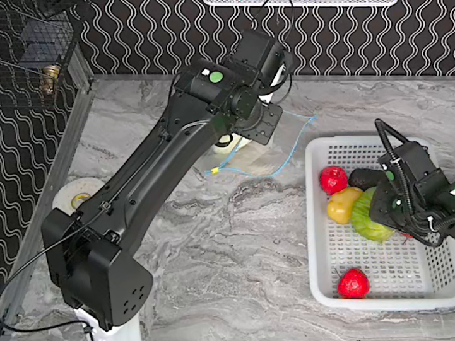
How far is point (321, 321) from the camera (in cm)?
84.9
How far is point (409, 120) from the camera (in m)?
1.147
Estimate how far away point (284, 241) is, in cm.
94.5
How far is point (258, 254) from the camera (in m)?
0.932
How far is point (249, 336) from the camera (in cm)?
83.7
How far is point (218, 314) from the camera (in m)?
0.859
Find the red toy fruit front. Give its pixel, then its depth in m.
(353, 283), 0.833 m
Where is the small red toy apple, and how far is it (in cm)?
(334, 179), 97.1 cm
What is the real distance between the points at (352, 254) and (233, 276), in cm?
23.5
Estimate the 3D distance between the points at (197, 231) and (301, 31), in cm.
54.1
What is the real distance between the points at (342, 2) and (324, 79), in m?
0.343
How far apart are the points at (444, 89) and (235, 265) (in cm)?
69.1
